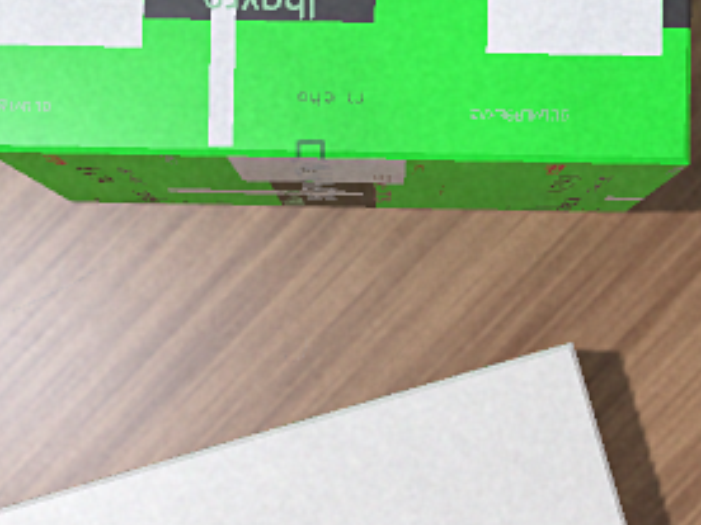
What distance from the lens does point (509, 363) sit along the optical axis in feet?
0.603

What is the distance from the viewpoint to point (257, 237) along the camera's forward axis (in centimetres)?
21.5

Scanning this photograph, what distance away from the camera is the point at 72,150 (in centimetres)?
17.0

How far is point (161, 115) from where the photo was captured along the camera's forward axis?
0.169 m

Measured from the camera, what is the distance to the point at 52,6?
0.171 meters

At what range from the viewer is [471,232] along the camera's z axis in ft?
0.701
